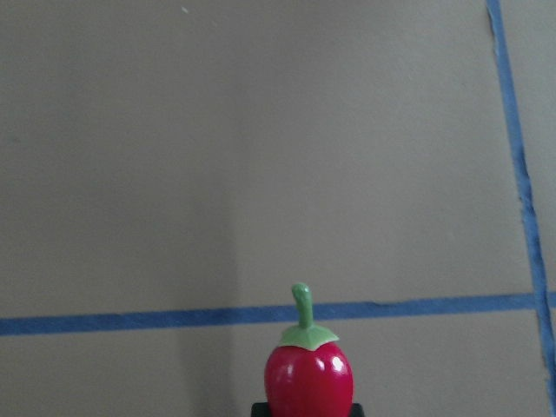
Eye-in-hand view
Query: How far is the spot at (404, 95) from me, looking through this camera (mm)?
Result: 270 mm
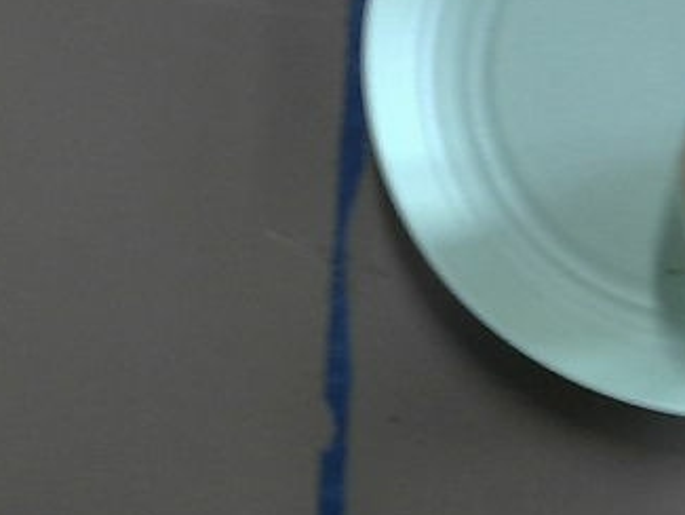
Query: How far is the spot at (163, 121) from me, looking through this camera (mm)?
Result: 369 mm
